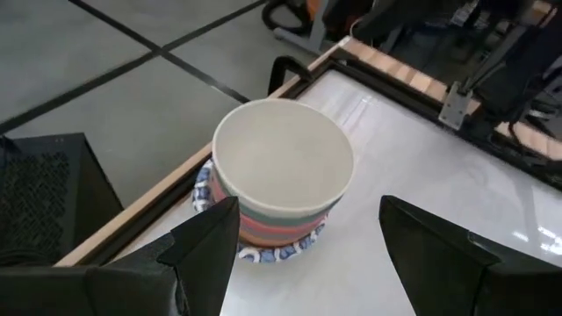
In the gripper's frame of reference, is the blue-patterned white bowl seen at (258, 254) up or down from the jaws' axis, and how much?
down 6.8 inches
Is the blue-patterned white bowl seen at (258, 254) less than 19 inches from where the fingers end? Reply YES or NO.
YES
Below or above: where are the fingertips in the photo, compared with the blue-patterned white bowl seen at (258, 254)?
above
